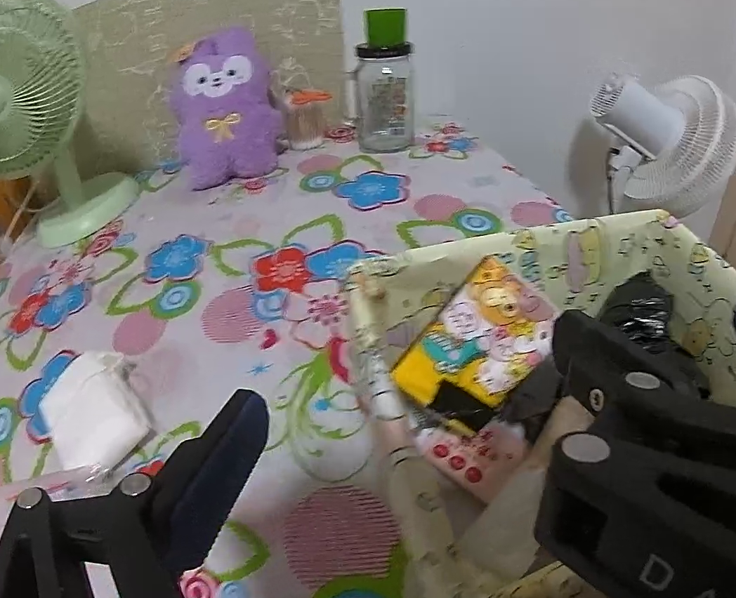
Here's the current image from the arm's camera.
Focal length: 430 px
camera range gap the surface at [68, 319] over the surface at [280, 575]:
0.16 m
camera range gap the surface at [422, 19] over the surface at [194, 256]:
0.16 m
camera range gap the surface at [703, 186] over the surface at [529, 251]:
0.31 m
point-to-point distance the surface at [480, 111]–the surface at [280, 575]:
0.72 m
